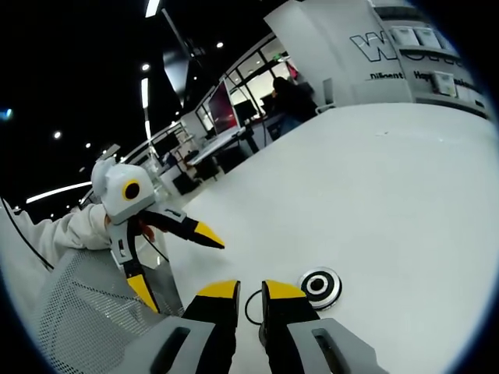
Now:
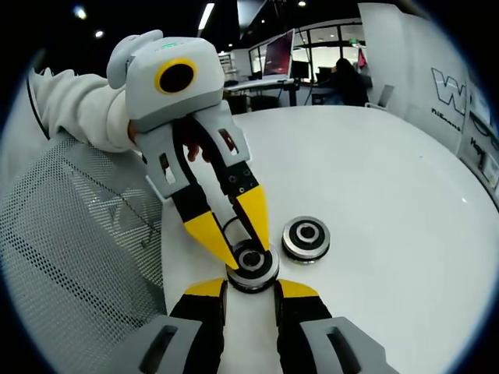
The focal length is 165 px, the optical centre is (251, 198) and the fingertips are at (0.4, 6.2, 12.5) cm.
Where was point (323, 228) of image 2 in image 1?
[329, 272]
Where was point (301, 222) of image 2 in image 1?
[307, 278]
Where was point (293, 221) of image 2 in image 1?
[300, 280]
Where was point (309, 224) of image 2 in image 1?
[315, 276]
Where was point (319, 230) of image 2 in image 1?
[326, 276]
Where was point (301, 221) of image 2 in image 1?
[307, 277]
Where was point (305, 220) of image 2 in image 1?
[310, 273]
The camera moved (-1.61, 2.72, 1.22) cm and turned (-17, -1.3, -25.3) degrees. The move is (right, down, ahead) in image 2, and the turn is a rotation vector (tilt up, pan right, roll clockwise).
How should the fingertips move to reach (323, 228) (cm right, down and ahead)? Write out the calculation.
Same point in image 1: (329, 272)
Lens distortion: significant, but it mostly cancels in the depth
Corrected for the turn = (329, 272) rotated by (17, 1.3, 25.3) degrees = (300, 244)
Disparity in x = 300 - 323 = -23 px
Pixels from centre = 300 - 251 = 49 px
Depth = (focal length * move right - pixels from centre * move ahead) / disparity = (165 * (-1.61) - 49 * 1.22) / (-23) = (-265.65 - 59.78) / (-23) = -325.43 / (-23) = 14.1 cm
Right of the camera ≈ 6.8 cm
Down from the camera ≈ 2.8 cm
From the fingertips = (right, down, depth) - fingertips = (6.8, 2.8, 14.1) - (0.4, 6.2, 12.5) = (6.4, -3.4, 1.6) cm
Between the fingers? no
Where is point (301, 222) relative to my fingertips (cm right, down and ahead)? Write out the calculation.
Same point in image 1: (307, 278)
Lens distortion: significant, but it mostly cancels in the depth
Corrected for the turn = (307, 278) rotated by (17, 1.3, 25.3) degrees = (279, 240)
Disparity in x = 279 - 301 = -22 px
Pixels from centre = 279 - 251 = 28 px
Depth = (focal length * move right - pixels from centre * move ahead) / disparity = (165 * (-1.61) - 28 * 1.22) / (-22) = (-265.65 - 34.16) / (-22) = -299.81 / (-22) = 13.6 cm
Right of the camera ≈ 4.3 cm
Down from the camera ≈ 2.0 cm
From the fingertips = (right, down, depth) - fingertips = (4.3, 2.0, 13.6) - (0.4, 6.2, 12.5) = (3.9, -4.2, 1.1) cm
Between the fingers? no
